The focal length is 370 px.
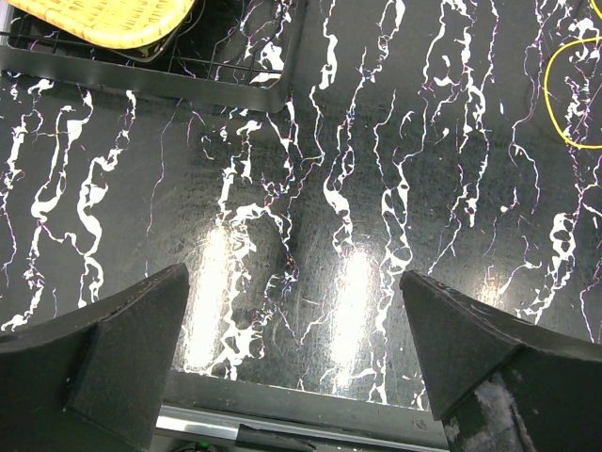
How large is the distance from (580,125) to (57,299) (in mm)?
511

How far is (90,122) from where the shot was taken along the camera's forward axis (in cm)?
32.7

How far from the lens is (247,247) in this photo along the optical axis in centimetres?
33.0

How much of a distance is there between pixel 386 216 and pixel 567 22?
259 mm

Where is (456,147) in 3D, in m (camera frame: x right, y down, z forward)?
(0.144, -0.077, 0.342)

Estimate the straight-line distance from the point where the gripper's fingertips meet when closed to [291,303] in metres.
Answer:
0.188

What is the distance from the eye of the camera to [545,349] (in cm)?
7.0

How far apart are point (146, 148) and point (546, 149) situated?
374 mm

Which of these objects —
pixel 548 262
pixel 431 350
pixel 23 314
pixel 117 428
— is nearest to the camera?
pixel 117 428

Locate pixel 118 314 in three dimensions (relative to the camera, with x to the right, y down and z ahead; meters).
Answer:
(-0.045, 0.021, 0.089)

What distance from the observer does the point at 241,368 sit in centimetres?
32.7

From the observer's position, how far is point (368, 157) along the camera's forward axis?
0.338 metres

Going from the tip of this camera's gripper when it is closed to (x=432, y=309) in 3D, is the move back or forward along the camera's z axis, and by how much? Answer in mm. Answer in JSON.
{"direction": "back", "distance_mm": 29}

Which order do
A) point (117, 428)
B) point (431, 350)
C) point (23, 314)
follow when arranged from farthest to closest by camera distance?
point (23, 314) → point (431, 350) → point (117, 428)

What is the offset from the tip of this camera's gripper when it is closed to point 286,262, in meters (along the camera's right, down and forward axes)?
(-0.012, 0.010, 0.182)

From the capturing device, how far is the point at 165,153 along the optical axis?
1.081 ft

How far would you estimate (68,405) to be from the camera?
0.223 ft

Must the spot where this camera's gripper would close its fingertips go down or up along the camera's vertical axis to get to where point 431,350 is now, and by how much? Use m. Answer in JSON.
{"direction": "down", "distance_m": 0.021}

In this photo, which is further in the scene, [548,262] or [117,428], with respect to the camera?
[548,262]

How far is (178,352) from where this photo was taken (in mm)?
325

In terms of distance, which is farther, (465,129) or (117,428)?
(465,129)

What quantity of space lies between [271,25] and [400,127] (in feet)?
0.499

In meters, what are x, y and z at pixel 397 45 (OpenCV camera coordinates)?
(0.089, -0.173, 0.342)

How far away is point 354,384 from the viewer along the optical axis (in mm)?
331

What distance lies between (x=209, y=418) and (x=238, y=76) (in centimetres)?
31.2

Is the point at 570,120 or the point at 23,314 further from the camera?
the point at 570,120

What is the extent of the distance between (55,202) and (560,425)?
0.376 metres
